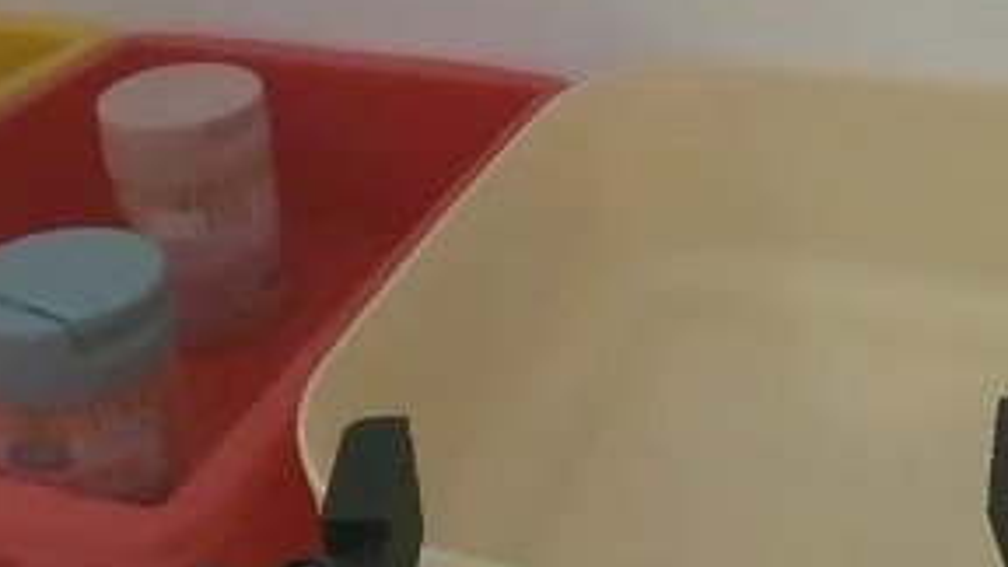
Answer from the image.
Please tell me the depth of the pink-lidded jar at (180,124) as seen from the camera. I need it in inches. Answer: 15.8
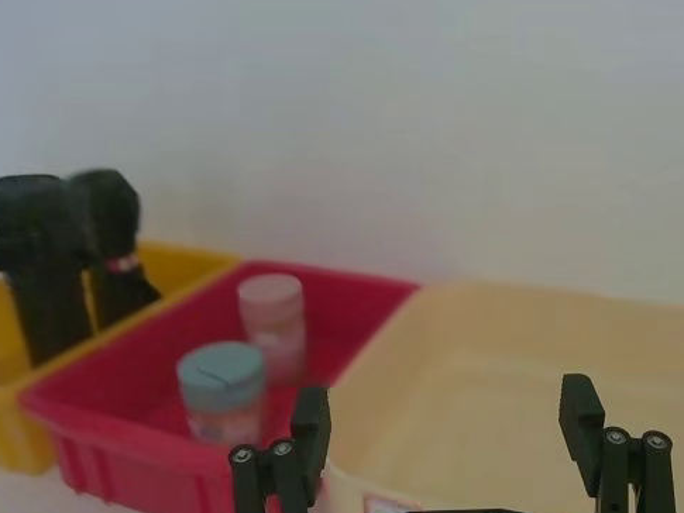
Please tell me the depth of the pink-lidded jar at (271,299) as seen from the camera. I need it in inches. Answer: 16.4
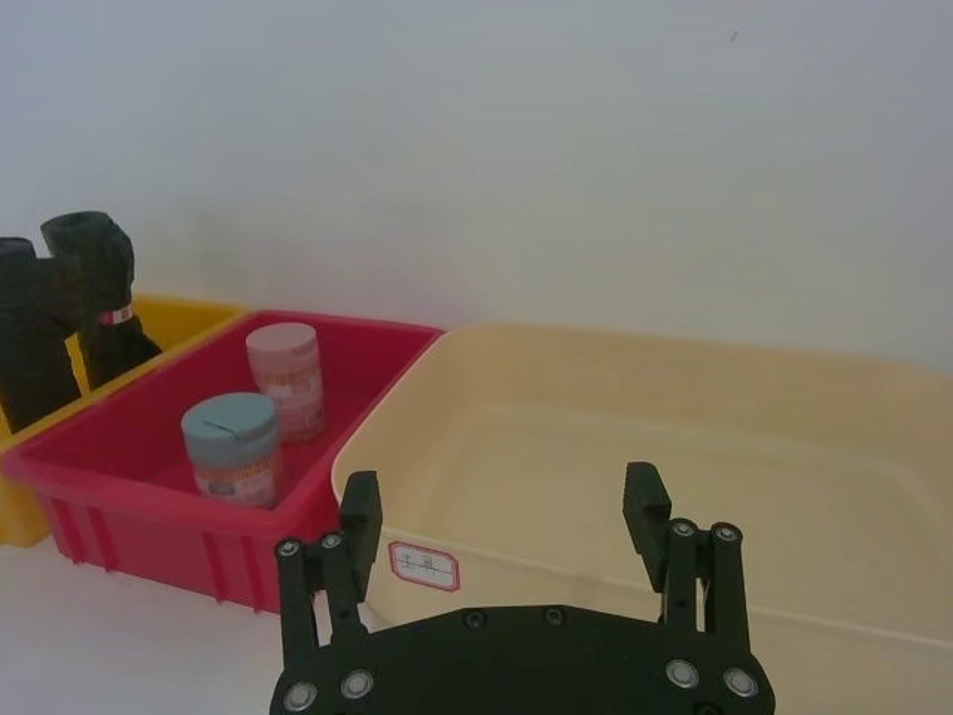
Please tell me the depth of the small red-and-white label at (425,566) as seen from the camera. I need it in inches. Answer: 9.8
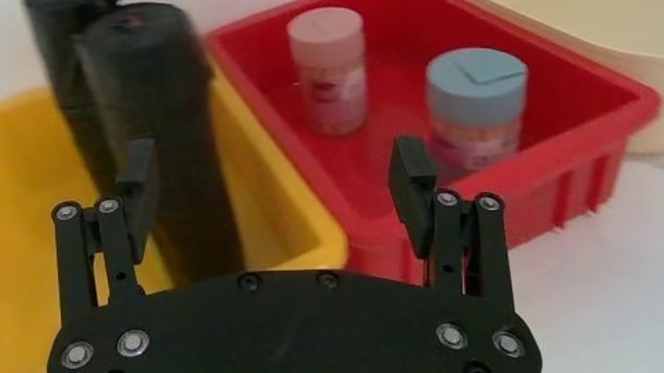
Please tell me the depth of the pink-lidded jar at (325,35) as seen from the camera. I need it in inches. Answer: 14.7
